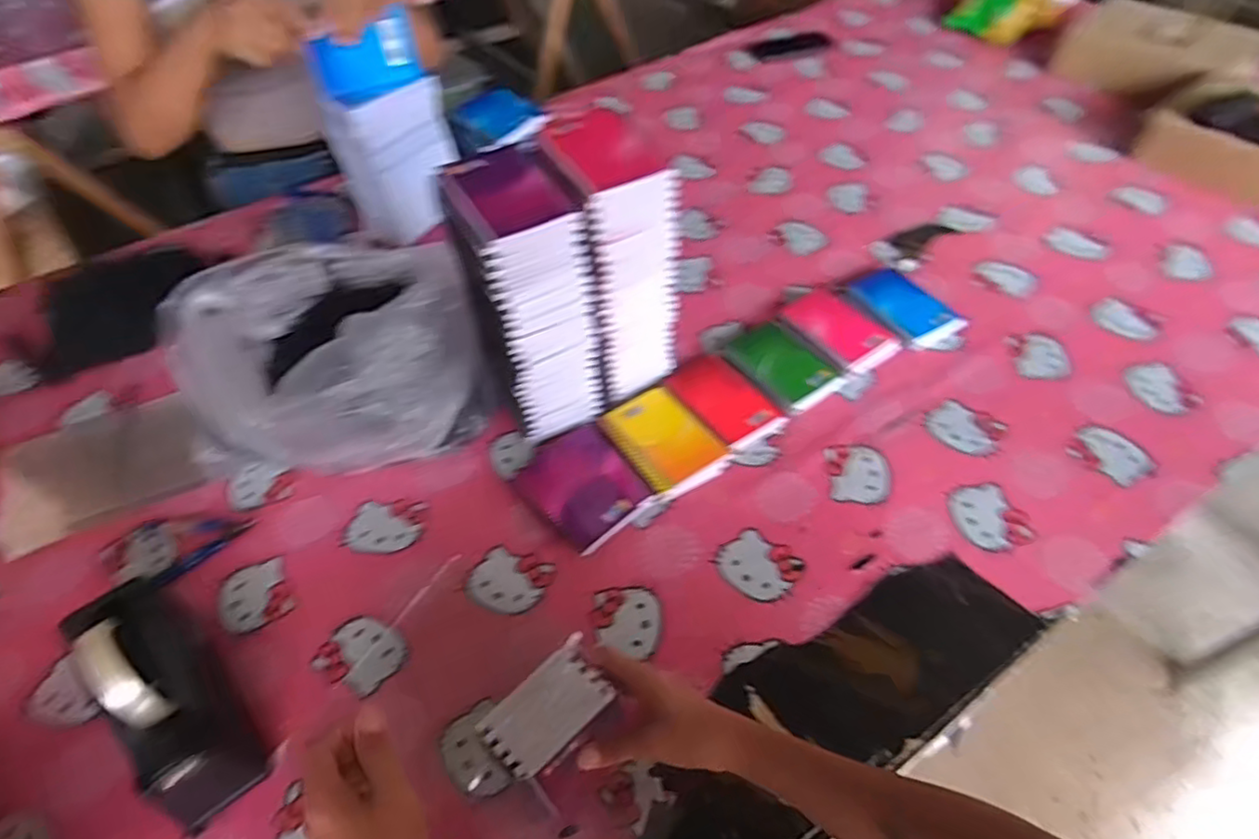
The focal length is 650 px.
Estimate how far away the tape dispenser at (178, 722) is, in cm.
56.2
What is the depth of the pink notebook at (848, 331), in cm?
84.0
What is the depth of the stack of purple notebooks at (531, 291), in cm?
68.2
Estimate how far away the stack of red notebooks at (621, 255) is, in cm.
72.4
